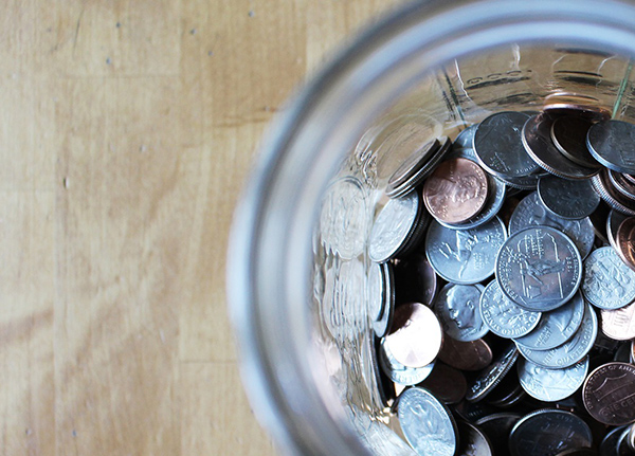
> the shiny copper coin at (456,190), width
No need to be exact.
19 millimetres
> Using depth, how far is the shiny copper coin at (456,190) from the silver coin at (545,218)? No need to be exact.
26 millimetres
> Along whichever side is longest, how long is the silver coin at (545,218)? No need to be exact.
24 millimetres
